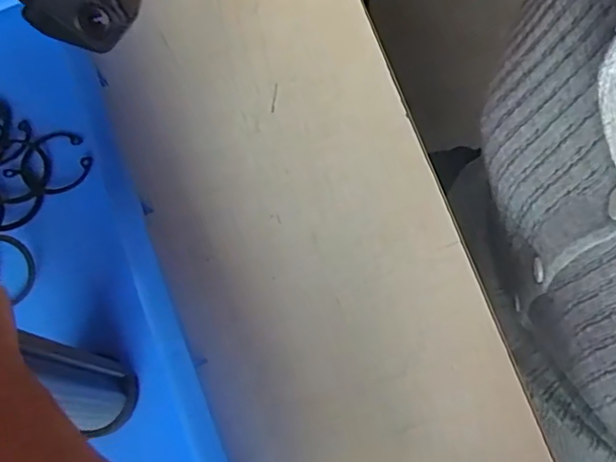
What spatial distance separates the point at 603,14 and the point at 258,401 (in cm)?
20.5

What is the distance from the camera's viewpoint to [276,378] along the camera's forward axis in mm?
265

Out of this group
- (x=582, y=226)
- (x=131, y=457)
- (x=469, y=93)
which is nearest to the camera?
(x=582, y=226)

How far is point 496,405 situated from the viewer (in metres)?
0.259

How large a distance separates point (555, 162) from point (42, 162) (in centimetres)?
24.8

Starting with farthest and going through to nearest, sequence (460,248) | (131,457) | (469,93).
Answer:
(469,93)
(460,248)
(131,457)

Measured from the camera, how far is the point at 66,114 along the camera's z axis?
30.9 cm

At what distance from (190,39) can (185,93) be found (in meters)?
0.033

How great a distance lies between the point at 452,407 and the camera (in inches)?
10.29

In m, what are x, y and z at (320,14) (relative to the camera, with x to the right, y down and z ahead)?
(0.007, -0.125, 0.334)

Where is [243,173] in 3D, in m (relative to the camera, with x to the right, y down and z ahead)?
(-0.034, -0.030, 0.302)

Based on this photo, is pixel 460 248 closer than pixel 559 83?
No

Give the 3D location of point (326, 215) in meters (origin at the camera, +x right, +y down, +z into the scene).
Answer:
(0.009, -0.008, 0.294)

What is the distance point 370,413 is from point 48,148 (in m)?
0.213

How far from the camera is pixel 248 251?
0.288 metres

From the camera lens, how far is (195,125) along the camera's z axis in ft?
1.005

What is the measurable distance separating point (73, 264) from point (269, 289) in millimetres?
97

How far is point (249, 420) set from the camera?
25.8 centimetres

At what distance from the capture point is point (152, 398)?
0.260 meters

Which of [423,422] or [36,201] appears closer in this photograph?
[423,422]

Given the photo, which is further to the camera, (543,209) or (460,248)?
(460,248)

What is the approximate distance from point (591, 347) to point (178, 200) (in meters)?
0.199

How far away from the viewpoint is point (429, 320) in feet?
0.901
